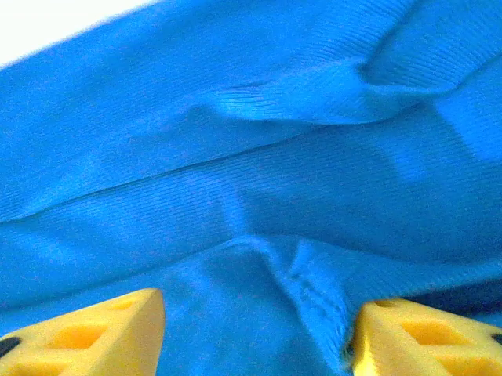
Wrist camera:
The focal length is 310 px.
What left/right and up/down correction puts the blue cloth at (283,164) dead ahead of the jaws? In centimeters, please. Round it. Don't use digits. Answer: one centimetre right; three centimetres up
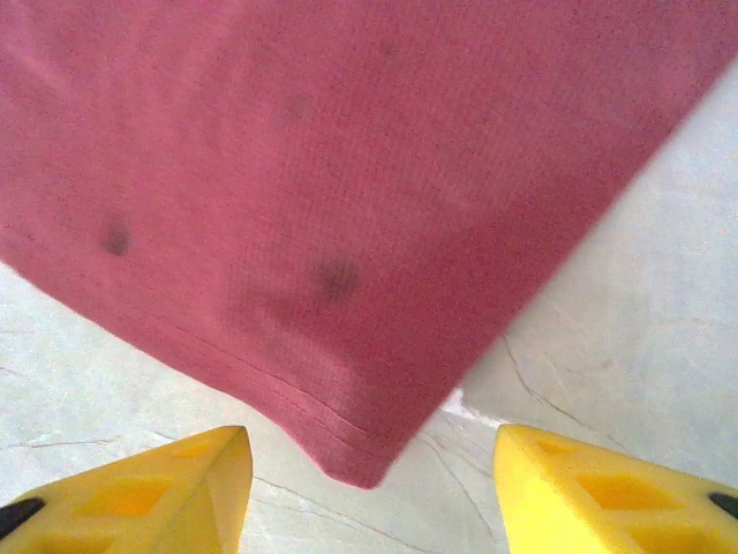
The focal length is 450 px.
What left/right and up/down correction puts the red fabric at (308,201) dead ahead of the jaws? In centimeters, please. Round it. Don't use digits. Answer: two centimetres left; four centimetres up
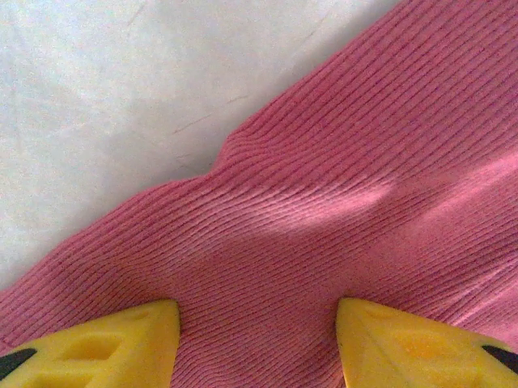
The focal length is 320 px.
What left/right and up/down correction puts the ribbed cloth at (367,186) dead ahead of the jaws? In centimeters, please. Round it. Don't use digits. Answer: two centimetres right; four centimetres up
